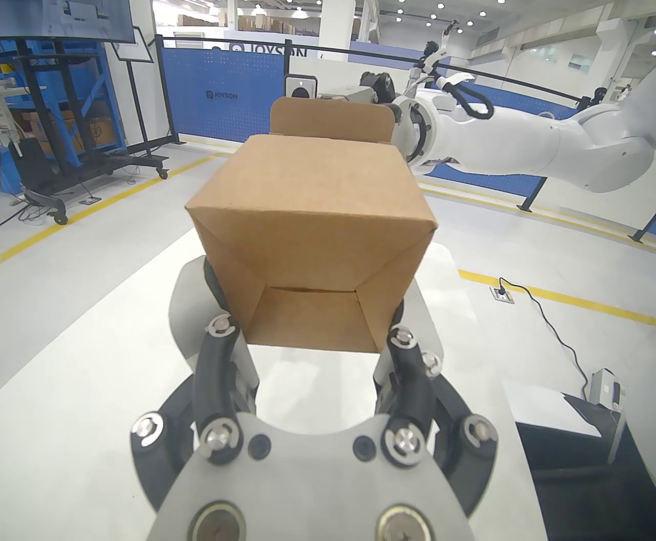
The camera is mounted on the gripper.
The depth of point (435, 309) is 44 cm.
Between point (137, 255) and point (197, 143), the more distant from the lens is point (197, 143).
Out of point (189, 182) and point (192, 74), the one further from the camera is point (192, 74).
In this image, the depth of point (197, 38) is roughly 245 cm.
